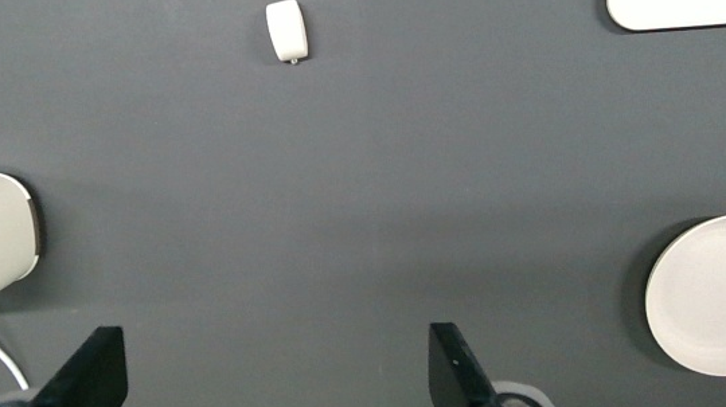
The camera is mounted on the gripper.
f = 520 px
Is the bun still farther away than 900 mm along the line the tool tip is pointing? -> no
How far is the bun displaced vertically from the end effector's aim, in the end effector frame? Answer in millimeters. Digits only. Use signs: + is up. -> 166
